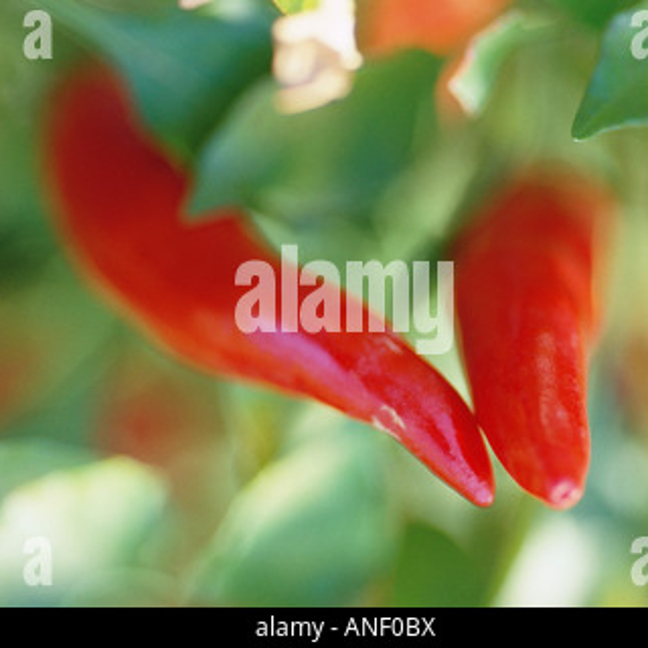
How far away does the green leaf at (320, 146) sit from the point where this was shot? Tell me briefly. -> Close to 24.6cm.
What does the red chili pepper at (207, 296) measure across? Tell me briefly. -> About 1.7cm.
